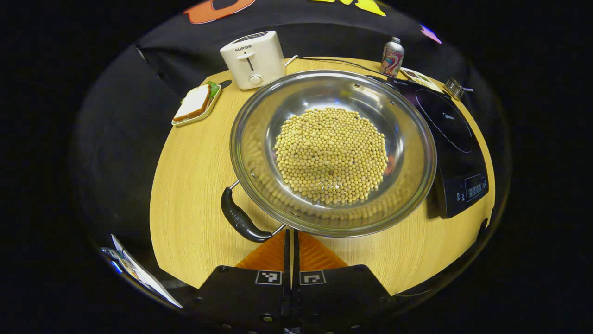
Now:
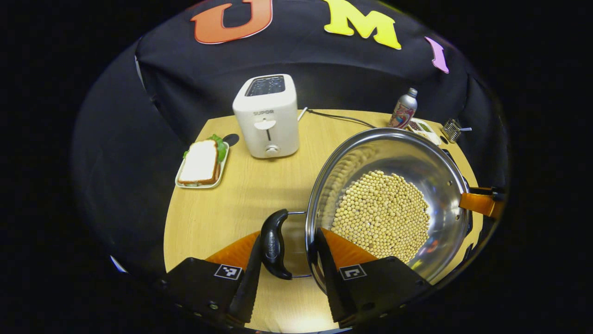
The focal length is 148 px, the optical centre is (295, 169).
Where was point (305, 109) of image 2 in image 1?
[295, 56]
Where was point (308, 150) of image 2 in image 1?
hidden
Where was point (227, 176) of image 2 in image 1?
[216, 108]
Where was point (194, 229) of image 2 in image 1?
[180, 157]
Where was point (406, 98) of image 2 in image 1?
[390, 43]
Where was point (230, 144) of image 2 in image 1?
[223, 86]
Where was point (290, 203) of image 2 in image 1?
hidden
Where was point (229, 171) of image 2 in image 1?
[219, 104]
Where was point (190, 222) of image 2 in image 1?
[178, 152]
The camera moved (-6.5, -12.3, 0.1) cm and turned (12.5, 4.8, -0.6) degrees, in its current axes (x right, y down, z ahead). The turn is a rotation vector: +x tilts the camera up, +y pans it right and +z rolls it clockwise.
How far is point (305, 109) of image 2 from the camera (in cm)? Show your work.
Same point in image 1: (295, 56)
Lens distortion: too large to triangulate
Depth by eye ≈ 47.4 cm
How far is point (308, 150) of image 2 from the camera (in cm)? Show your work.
Same point in image 1: hidden, so can't triangulate
Depth by eye ≈ 36.2 cm
